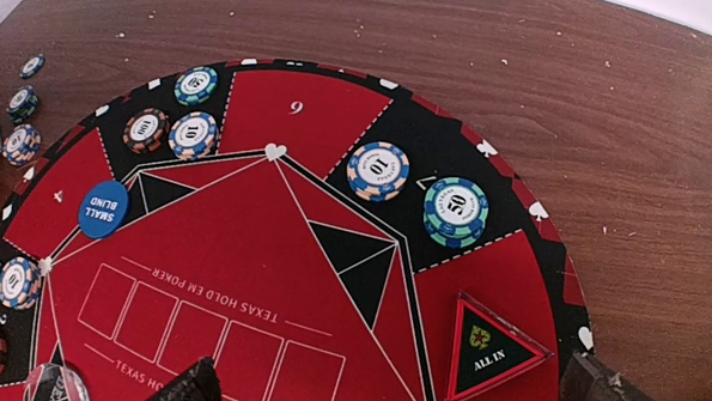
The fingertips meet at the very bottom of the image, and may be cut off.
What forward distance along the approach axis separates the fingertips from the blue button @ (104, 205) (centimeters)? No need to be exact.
~16 centimeters.
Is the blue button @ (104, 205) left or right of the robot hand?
Left.
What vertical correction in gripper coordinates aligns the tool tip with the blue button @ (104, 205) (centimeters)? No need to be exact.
Down by 4 centimeters.
